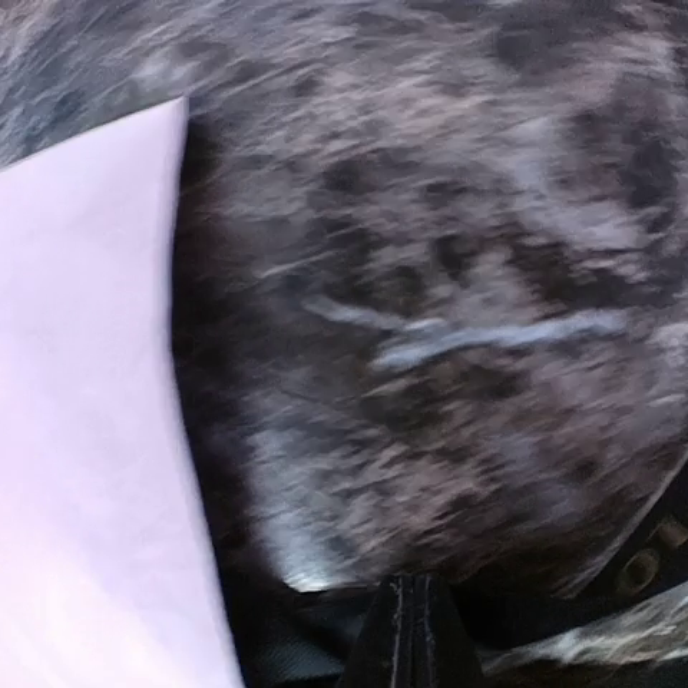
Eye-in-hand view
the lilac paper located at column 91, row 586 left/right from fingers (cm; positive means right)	-8.5
